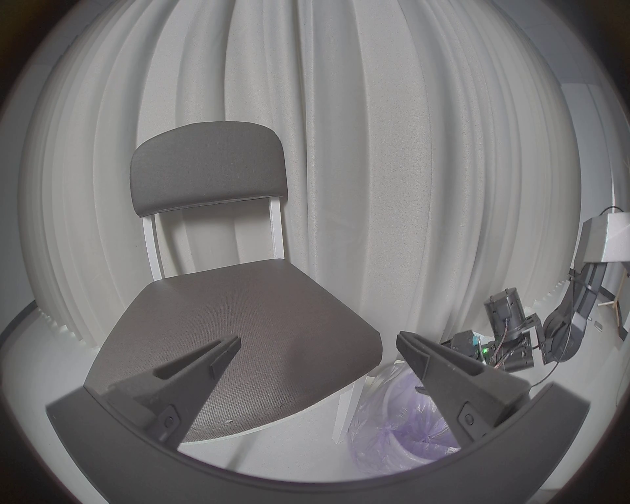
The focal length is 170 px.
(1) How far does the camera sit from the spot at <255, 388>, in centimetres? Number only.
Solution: 11.9
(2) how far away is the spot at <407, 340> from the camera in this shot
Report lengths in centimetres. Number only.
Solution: 7.6
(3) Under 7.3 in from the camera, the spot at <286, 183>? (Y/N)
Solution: N
